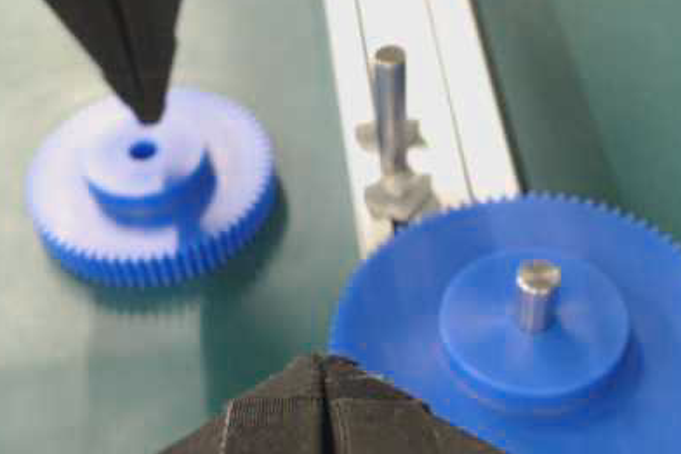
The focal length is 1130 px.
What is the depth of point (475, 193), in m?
0.40
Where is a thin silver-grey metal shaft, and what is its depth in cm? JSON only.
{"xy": [537, 277], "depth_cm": 30.8}
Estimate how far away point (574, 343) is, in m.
0.31
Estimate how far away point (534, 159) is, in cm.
44.0
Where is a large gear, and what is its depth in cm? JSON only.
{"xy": [617, 402], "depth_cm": 31.1}
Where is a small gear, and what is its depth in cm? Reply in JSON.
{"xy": [134, 204], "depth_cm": 41.0}
